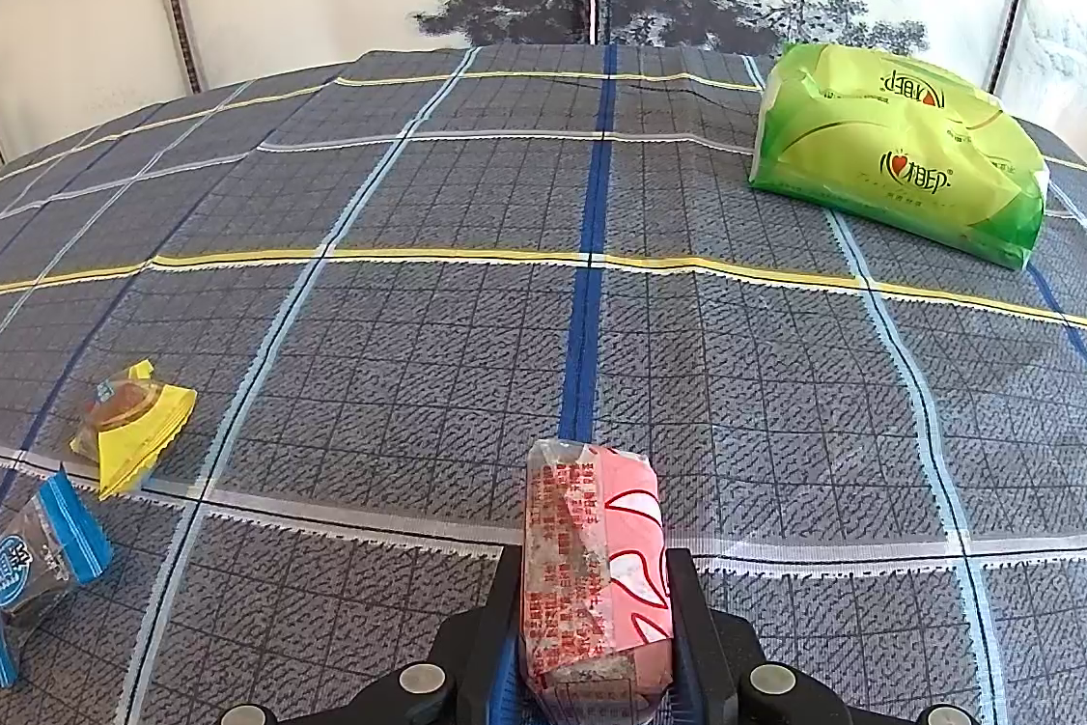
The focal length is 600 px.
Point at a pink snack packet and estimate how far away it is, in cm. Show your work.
Position in the image: (594, 580)
Endpoints: (521, 585), (668, 585)
Apparent size = 668 - 521 = 147 px
Real size: about 2.5 cm
Distance from the camera = focal length * real size / apparent size = 600 * 2.5 / 147 = 10.2 cm
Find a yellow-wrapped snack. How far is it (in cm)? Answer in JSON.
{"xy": [131, 424], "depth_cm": 12.9}
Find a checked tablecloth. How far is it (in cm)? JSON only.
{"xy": [589, 337], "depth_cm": 17.9}
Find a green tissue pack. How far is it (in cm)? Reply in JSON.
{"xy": [897, 165], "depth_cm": 20.2}
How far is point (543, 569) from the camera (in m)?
0.100
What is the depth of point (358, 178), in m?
0.252
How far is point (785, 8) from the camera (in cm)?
47.8
